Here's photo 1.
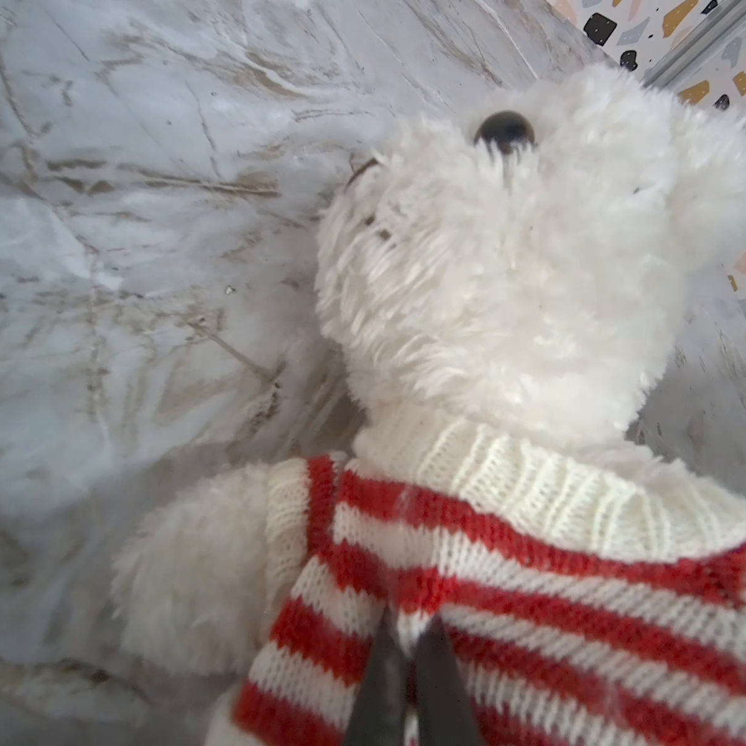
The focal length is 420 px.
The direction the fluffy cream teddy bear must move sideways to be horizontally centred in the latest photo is left.
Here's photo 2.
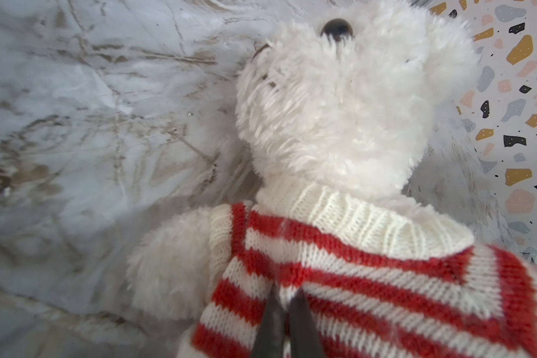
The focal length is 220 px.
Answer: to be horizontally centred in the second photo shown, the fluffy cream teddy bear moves left.
